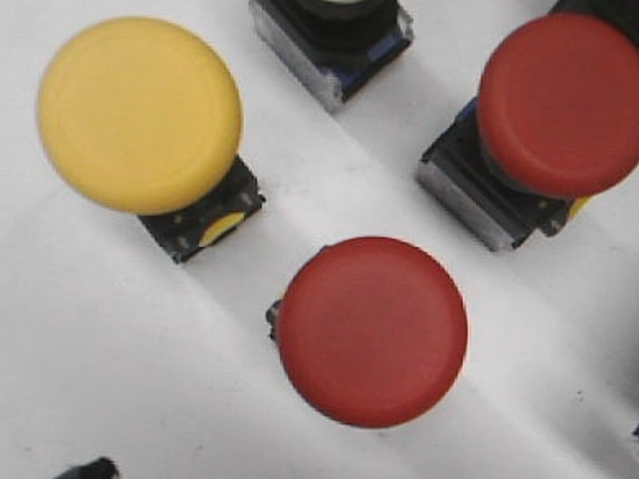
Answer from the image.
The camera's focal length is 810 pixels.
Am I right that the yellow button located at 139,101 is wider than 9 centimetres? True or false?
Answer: False.
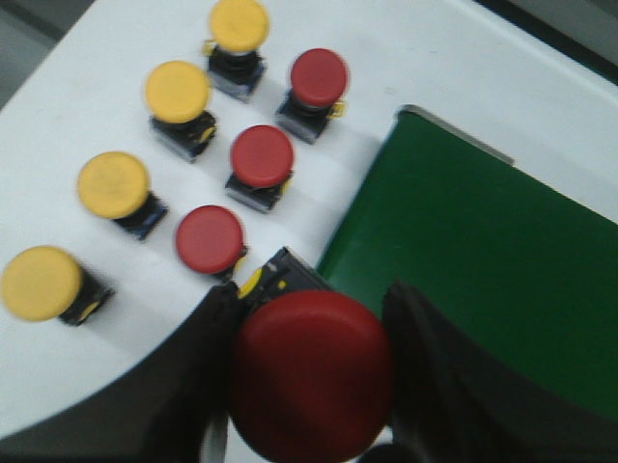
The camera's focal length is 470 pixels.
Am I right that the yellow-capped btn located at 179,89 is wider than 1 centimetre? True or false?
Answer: True.
